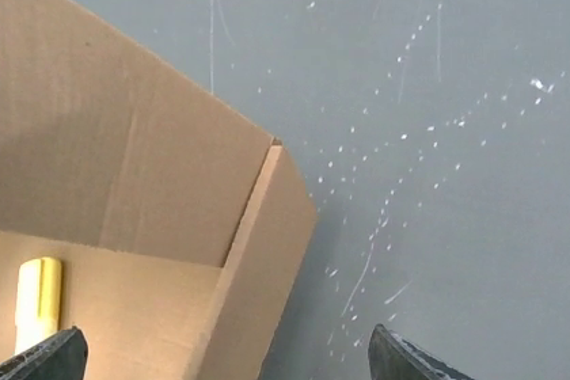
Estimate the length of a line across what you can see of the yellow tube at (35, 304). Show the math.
Actual span ≈ 2.5 cm
Edge pixels: (17, 304), (60, 306)
Span in pixels = sqrt((60 - 17)^2 + (306 - 304)^2) = 43 px
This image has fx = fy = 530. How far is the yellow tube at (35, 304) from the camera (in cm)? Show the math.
Distance = focal length * actual span / span in pixels = 530 * 2.5 / 43 = 30.8 cm
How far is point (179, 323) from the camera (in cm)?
27.8
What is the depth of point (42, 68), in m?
0.130
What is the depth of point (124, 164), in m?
0.159
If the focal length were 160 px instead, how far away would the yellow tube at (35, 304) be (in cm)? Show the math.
Distance = focal length * actual span / span in pixels = 160 * 2.5 / 43 = 9.3 cm
